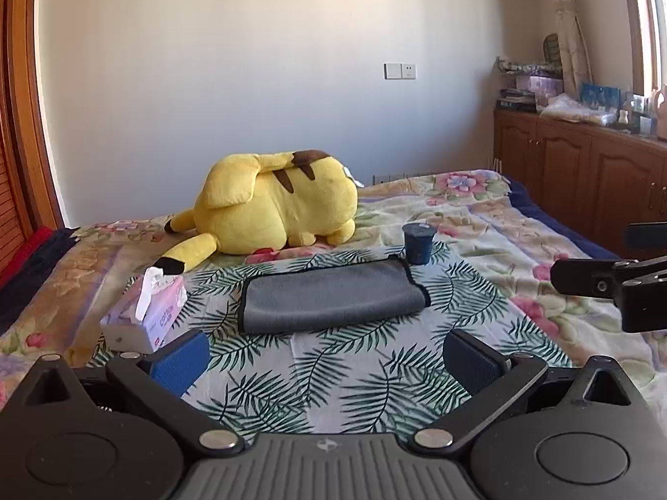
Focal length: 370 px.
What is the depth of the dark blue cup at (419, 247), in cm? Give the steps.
Actual size ≈ 8.2 cm
Edges: (419, 222), (419, 265)
Size in pixels = 265 - 222 = 43 px
Depth = focal length · actual size / size in pixels = 370 · 8.2 / 43 = 70.6 cm
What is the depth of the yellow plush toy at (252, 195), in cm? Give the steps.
Actual size ≈ 22.9 cm
Edges: (245, 153), (262, 252)
Size in pixels = √((262 - 245)² + (252 - 153)²) = 100 px
Depth = focal length · actual size / size in pixels = 370 · 22.9 / 100 = 84.7 cm
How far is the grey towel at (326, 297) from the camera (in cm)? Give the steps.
Actual size ≈ 29.1 cm
Edges: (238, 310), (421, 285)
Size in pixels = √((421 - 238)² + (310 - 285)²) = 185 px
Depth = focal length · actual size / size in pixels = 370 · 29.1 / 185 = 58.2 cm
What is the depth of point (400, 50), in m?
1.641
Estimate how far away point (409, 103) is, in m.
1.762
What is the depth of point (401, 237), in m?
0.852
